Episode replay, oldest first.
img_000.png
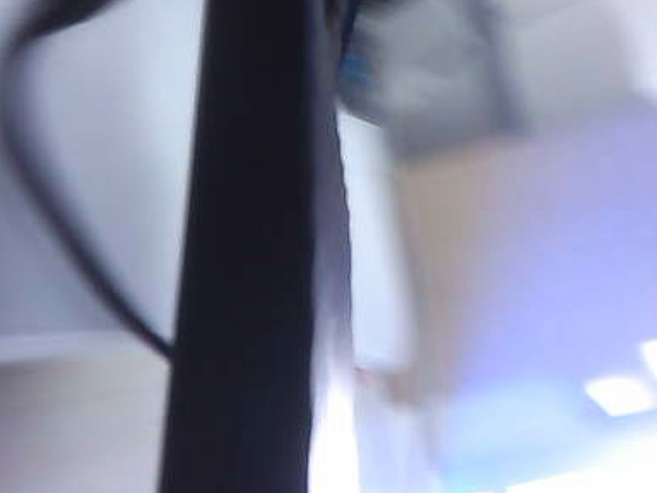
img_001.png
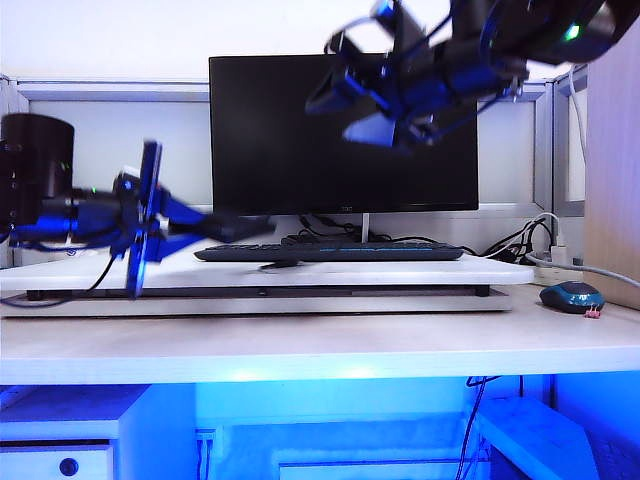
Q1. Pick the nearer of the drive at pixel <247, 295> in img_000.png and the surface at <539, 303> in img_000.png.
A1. the drive at pixel <247, 295> in img_000.png

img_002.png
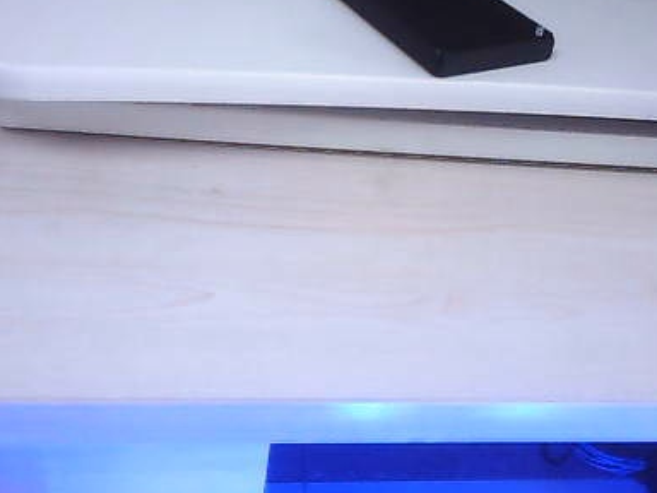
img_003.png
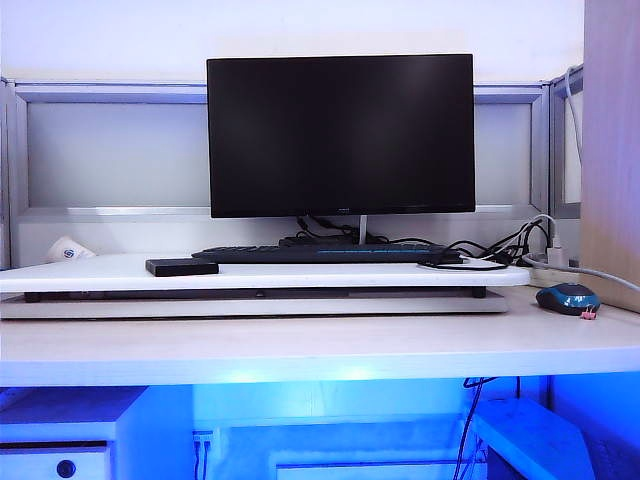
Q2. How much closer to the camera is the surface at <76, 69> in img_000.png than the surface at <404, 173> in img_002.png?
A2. 21.1cm

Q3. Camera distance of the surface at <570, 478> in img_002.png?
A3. 116.0cm

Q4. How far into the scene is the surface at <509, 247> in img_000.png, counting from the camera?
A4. 62.6cm

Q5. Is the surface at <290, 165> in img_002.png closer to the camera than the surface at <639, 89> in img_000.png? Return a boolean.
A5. true

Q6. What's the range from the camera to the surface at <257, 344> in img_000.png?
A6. 7.9cm

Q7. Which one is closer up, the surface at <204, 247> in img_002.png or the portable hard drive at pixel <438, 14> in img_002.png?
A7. the surface at <204, 247> in img_002.png

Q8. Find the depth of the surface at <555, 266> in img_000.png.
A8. 61.4cm

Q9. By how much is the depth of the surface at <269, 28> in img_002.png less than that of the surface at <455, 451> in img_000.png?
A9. 34.5cm

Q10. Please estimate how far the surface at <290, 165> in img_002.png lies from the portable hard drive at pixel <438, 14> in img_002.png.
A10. 11.2cm

